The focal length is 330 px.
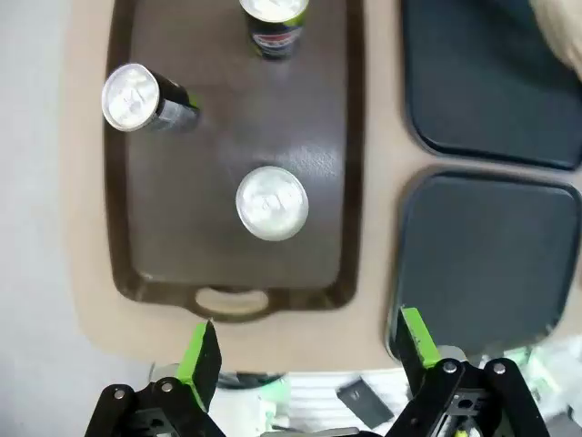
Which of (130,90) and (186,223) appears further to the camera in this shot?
(186,223)

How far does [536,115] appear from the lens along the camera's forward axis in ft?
1.144

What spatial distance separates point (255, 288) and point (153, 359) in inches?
7.50

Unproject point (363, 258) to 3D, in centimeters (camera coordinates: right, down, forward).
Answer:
(8.5, 4.1, 38.1)

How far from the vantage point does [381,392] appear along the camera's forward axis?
0.608 m

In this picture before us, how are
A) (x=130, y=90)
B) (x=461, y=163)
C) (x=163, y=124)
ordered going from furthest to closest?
1. (x=461, y=163)
2. (x=163, y=124)
3. (x=130, y=90)

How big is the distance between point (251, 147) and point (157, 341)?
28.2cm

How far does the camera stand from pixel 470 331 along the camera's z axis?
1.347 ft

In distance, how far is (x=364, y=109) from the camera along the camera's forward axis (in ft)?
1.083

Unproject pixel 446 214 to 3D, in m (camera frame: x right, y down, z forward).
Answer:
(0.190, -0.011, 0.373)

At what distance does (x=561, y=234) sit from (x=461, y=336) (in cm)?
22.7

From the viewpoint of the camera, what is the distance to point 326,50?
327mm

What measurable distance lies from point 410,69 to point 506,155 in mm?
169

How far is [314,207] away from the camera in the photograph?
364mm

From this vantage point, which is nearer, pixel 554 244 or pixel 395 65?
pixel 395 65

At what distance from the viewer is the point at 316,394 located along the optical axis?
59.9 centimetres

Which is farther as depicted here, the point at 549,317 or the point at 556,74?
the point at 549,317

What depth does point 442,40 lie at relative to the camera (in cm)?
32.8

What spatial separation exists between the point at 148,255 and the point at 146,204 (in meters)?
0.062

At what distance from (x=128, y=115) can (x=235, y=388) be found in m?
0.528

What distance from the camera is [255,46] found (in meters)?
0.313

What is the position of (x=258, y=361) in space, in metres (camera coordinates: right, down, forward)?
(-0.043, 0.184, 0.411)

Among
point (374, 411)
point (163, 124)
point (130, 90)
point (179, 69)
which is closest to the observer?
point (130, 90)
